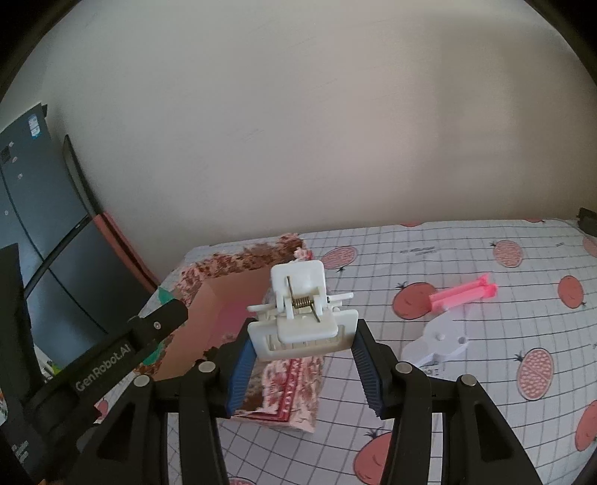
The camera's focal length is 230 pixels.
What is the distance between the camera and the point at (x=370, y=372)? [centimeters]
7 cm.
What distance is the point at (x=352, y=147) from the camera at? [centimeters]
39 cm.
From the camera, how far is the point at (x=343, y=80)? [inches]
12 in.
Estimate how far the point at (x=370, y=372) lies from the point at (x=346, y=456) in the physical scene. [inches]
7 in.
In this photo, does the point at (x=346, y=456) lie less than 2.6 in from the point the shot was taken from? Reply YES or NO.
NO.
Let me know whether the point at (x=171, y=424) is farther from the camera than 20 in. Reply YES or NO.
NO.
